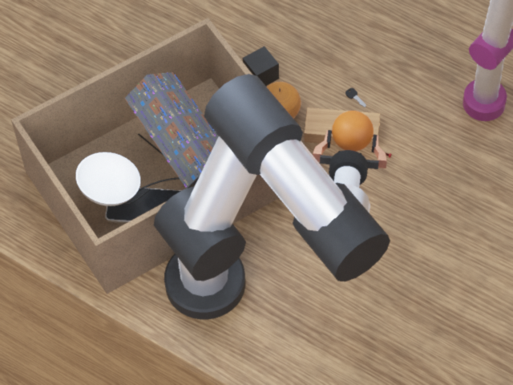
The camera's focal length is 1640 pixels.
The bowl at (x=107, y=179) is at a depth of 2.89 meters.
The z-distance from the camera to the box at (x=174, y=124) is 2.79 meters.
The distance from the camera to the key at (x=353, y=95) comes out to 3.05 meters.
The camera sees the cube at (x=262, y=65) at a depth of 3.04 meters.
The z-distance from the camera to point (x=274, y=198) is 2.93 meters.
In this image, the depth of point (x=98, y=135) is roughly 3.01 meters.
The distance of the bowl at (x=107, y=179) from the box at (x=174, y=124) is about 0.19 meters.
